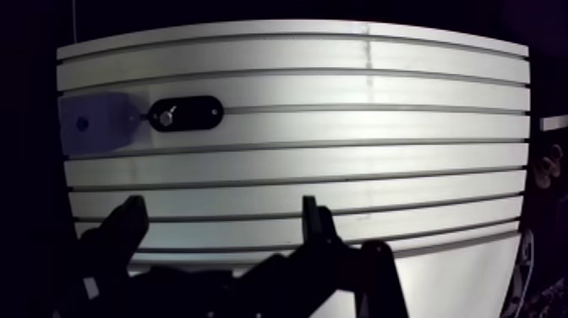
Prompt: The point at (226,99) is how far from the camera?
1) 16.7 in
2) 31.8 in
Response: 1

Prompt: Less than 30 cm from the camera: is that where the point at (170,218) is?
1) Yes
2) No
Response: 2

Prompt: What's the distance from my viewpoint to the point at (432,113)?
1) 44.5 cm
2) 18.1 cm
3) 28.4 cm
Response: 1

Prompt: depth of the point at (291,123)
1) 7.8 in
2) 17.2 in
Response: 2

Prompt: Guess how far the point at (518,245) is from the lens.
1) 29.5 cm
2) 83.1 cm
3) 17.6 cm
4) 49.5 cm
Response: 4

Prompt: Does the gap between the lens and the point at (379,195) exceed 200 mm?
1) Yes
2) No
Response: 1

